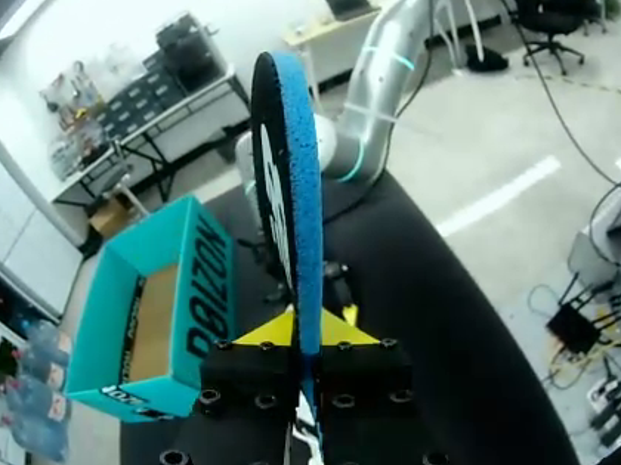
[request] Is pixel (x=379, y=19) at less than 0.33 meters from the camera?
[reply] nope
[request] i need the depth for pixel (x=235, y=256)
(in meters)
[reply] 0.67 meters
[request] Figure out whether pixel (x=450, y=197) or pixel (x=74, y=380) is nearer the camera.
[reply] pixel (x=74, y=380)
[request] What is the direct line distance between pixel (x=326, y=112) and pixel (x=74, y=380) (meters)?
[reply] 2.73 meters
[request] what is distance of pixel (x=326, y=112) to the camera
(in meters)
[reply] 2.69 meters
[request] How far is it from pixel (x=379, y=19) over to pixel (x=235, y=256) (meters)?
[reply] 0.56 meters
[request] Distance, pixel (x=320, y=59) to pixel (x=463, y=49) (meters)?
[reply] 1.47 meters
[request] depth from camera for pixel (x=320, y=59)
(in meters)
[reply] 2.75 meters
